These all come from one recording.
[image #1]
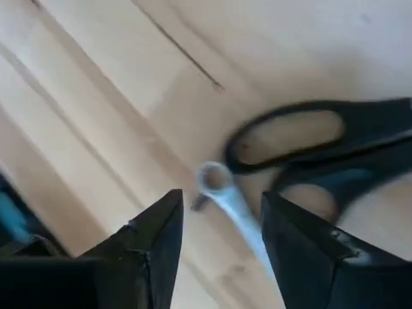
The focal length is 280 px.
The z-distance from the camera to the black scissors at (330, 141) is 13.1 cm.
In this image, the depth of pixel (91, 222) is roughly 20.6 cm.
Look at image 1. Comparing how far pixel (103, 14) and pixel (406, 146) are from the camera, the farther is pixel (103, 14).
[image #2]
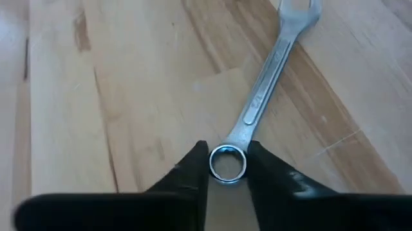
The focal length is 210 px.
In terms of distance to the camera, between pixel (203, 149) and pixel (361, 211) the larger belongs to pixel (203, 149).
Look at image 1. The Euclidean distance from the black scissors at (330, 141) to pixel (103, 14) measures 14.1 cm.
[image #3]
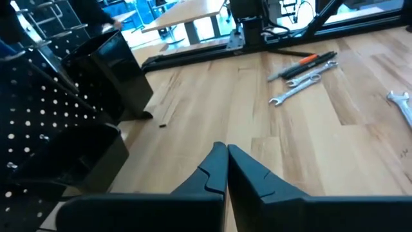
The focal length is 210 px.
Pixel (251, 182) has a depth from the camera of 6.5 cm.
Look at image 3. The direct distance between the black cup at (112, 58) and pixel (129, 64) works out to 4.0 cm.
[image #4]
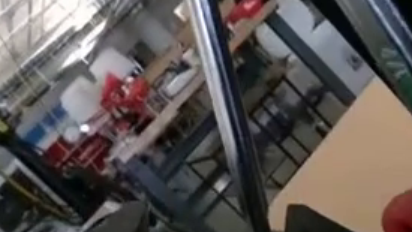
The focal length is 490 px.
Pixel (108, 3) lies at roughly 505.6 cm from the camera.
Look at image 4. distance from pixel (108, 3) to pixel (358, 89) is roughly 302.0 cm
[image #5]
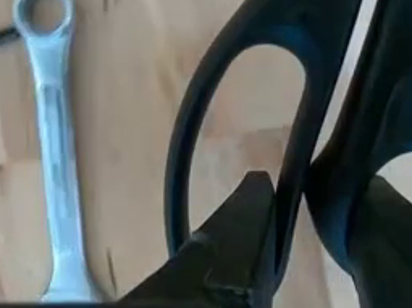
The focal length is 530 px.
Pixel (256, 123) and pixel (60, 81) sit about 6.7 cm from each other.
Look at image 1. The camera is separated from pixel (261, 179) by 14.8 cm.
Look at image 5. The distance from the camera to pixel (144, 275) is 19.4 cm.
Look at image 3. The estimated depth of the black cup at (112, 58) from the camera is 32.4 cm.
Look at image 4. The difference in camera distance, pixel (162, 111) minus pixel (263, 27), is -40.5 cm.
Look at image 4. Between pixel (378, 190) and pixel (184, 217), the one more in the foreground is pixel (378, 190).
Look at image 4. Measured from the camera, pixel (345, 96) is 291.2 cm away.
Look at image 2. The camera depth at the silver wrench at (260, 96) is 10.9 cm.
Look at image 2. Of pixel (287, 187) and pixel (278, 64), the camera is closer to pixel (287, 187).
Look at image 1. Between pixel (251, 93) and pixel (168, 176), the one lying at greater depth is pixel (168, 176).
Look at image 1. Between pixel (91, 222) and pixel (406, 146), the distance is 19.9 cm.
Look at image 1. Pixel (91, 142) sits 18.5 cm from the camera.
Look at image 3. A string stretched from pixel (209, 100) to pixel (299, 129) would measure 20.5 cm.
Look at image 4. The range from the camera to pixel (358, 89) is 296.0 cm.
